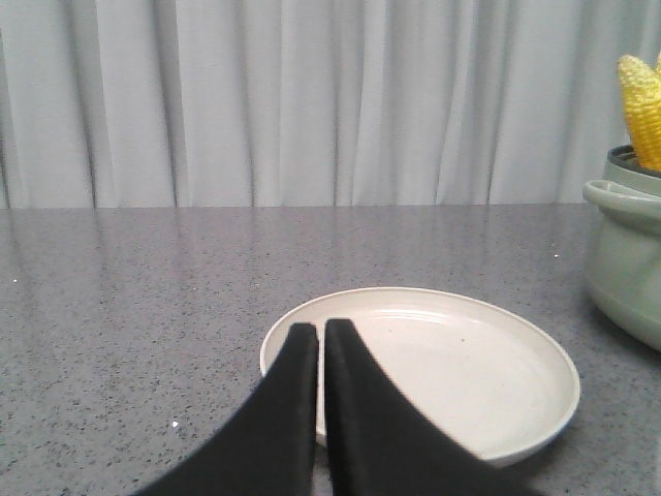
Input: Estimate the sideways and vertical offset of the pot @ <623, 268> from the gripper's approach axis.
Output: 221 mm to the right, 91 mm down
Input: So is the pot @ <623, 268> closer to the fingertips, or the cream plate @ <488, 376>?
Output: the cream plate
